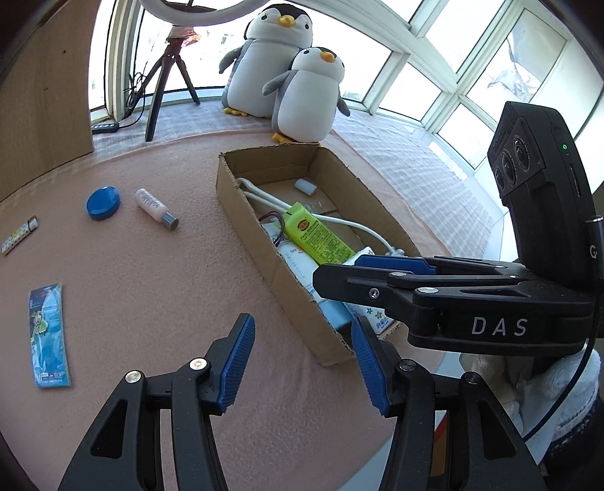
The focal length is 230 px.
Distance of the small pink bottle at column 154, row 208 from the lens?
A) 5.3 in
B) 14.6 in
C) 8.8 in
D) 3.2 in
C

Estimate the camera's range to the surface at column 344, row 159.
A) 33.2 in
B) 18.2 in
B

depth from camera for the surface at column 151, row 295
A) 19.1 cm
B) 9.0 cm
A

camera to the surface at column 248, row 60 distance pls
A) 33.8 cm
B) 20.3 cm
A

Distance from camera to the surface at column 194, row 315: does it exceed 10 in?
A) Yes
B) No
B

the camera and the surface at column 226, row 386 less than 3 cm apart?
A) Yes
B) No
B

